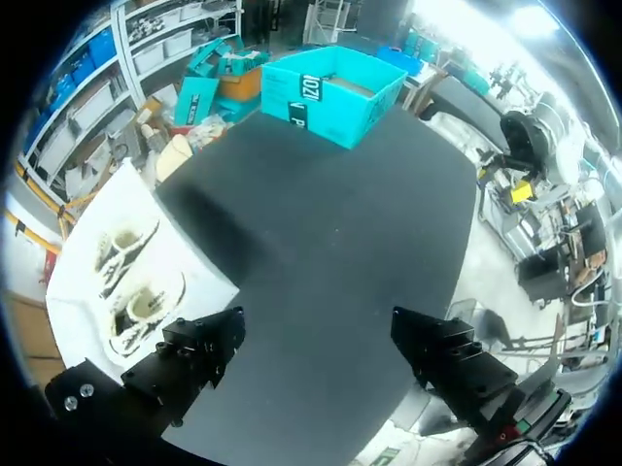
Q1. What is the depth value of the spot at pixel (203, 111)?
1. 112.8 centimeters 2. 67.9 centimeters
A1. 1

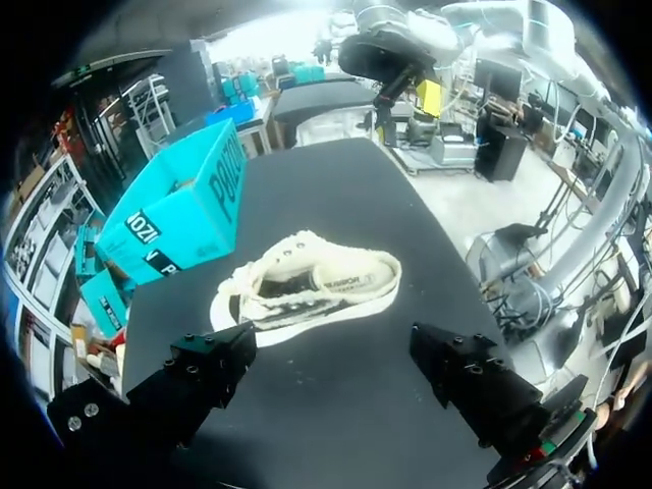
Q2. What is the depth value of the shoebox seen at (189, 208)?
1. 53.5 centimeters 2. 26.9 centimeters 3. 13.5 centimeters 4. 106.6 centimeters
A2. 2

